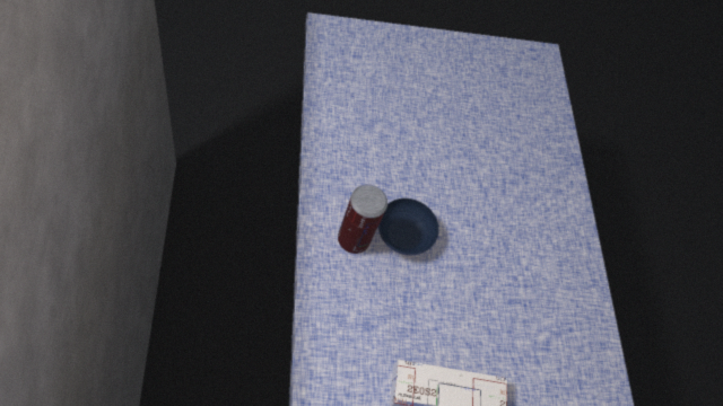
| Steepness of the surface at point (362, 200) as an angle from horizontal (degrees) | 1 |
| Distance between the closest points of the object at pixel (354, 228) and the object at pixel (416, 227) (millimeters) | 7 |
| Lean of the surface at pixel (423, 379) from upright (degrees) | 90 |
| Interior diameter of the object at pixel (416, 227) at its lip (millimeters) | 96 |
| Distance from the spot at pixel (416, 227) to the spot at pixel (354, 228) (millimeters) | 148 |
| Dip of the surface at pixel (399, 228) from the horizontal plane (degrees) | 0 |
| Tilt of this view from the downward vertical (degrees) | 30 |
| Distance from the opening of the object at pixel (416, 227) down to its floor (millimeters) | 32 |
